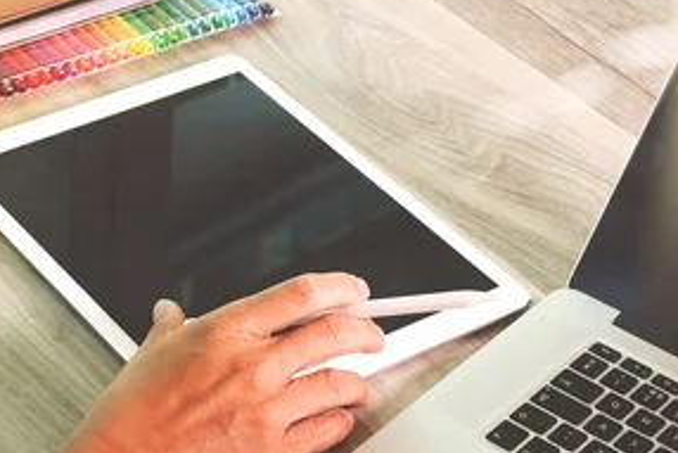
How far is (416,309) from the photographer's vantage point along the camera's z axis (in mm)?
1196

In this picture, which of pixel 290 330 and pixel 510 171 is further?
pixel 510 171

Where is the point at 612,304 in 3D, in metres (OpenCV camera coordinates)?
(0.18, 0.05, 1.19)

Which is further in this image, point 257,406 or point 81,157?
point 81,157

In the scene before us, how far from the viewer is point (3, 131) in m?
1.36

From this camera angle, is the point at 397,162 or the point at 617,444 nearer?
the point at 617,444

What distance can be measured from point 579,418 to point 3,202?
0.45 metres

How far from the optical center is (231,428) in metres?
1.07

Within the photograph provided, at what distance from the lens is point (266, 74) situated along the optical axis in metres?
1.44

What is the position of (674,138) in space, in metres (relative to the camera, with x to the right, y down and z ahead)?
(0.22, -0.06, 1.18)

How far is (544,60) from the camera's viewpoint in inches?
57.9

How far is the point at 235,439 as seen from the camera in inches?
41.8

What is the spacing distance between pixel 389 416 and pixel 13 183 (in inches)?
14.0

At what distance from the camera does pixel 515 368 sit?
114 centimetres

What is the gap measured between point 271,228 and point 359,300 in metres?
0.14

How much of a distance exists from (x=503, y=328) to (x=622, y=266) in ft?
0.29

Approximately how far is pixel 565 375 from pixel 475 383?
0.19ft

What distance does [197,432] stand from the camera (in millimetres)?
1064

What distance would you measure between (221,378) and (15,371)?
153 mm

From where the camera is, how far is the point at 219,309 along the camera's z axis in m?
1.14

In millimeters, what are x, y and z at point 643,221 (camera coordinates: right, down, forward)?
(200, -3, 1186)
